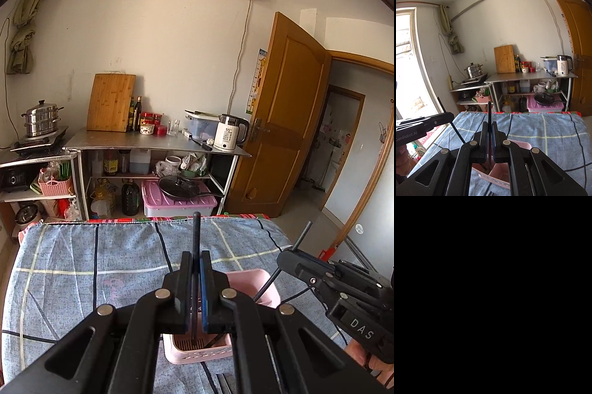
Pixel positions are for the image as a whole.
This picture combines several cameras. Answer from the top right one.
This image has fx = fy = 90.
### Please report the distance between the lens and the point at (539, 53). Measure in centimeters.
116.0 centimeters.

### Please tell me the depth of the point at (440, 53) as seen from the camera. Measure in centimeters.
116.1 centimeters.

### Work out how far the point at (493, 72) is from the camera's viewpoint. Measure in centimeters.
154.0 centimeters.

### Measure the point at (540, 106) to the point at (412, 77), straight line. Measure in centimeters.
403.5 centimeters.

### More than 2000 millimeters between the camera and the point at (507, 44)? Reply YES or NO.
NO.

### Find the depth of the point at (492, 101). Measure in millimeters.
1280 millimeters.

